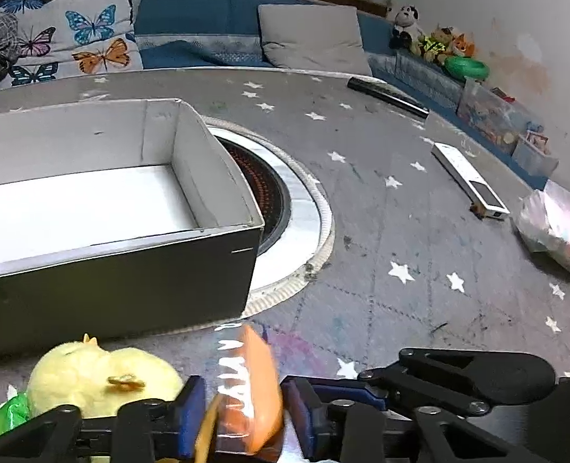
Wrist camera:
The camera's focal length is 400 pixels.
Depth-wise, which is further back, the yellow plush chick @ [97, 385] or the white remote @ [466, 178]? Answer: the white remote
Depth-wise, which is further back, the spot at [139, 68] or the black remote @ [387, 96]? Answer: the spot at [139, 68]
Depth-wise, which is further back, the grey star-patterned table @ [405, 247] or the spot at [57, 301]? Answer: the grey star-patterned table @ [405, 247]
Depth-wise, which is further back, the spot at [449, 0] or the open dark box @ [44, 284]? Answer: the spot at [449, 0]
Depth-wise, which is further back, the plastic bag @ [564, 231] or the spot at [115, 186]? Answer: the plastic bag @ [564, 231]
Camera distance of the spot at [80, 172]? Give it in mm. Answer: 318 millimetres
